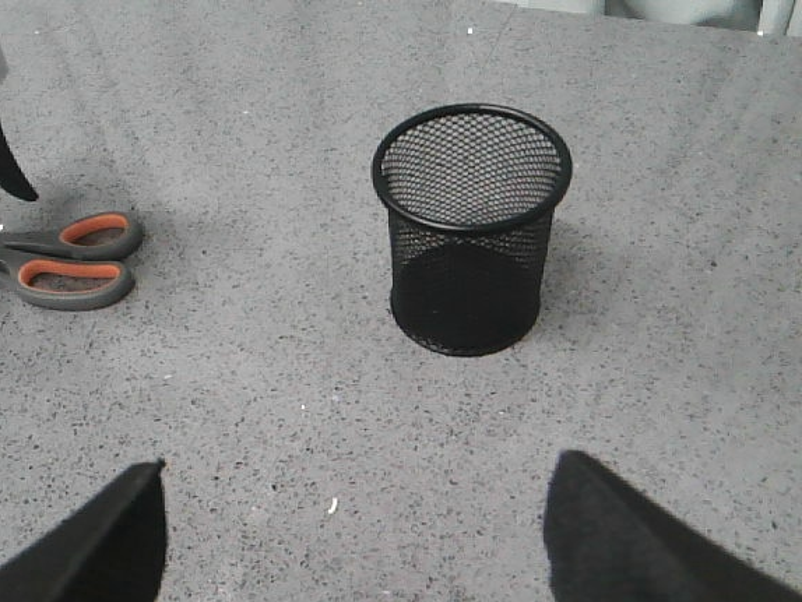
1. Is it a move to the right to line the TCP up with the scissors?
No
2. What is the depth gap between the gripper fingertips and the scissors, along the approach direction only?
316 millimeters
